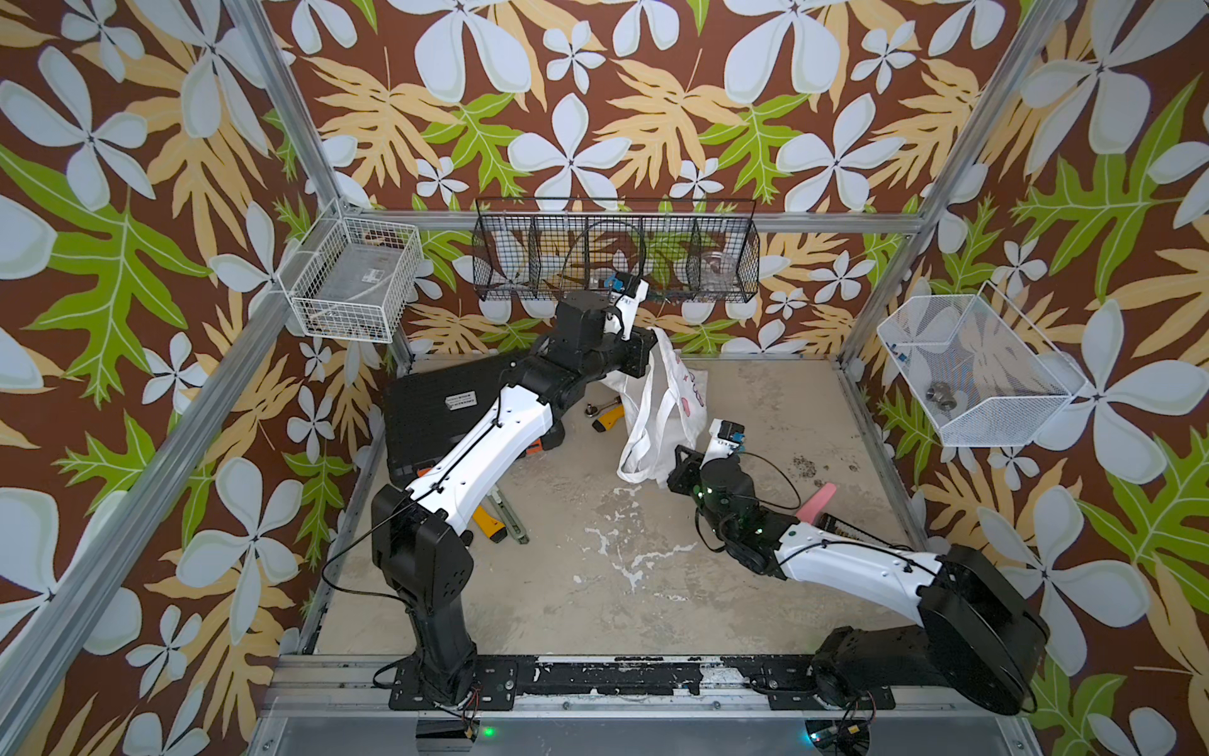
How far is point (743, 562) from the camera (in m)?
0.64
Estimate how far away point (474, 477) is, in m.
0.49
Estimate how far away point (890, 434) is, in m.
1.10
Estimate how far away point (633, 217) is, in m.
0.93
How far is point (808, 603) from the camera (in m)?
0.85
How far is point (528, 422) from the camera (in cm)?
53.5
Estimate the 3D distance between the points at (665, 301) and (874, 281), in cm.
54.1
